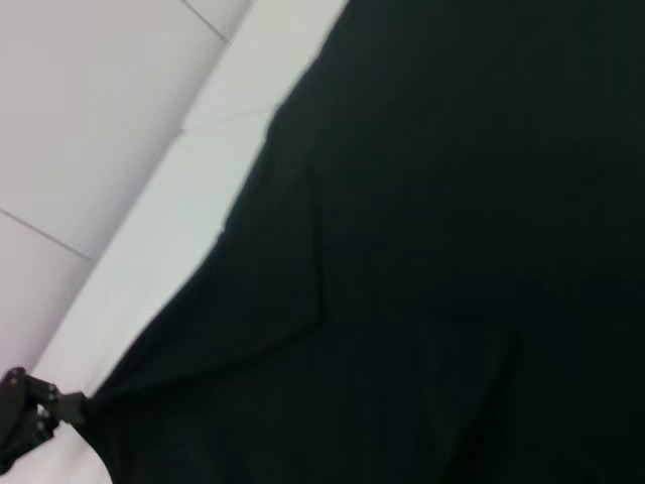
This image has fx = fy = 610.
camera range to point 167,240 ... 68.7 centimetres
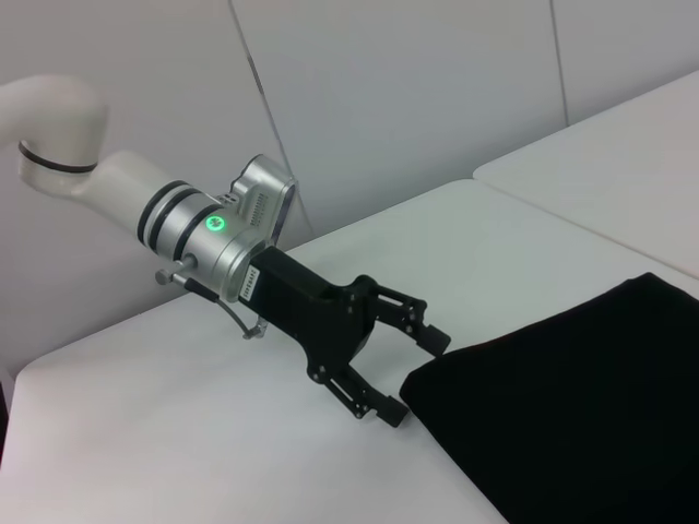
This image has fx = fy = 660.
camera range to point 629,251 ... 61.6 centimetres
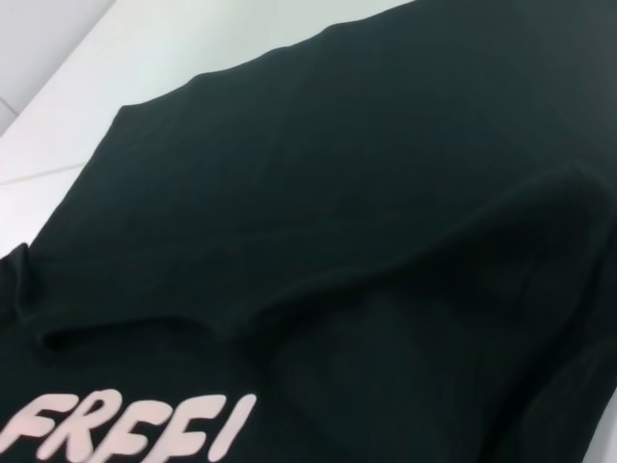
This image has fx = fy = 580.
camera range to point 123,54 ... 85.6 centimetres
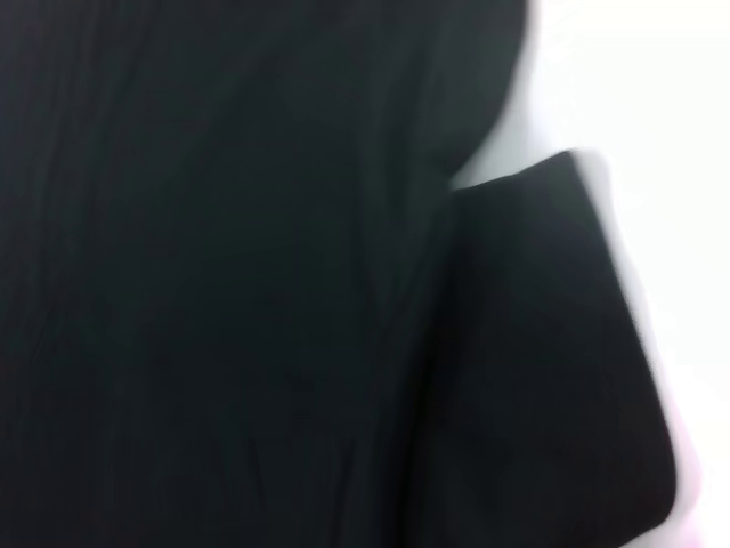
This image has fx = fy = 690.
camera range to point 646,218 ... 21.3 centimetres
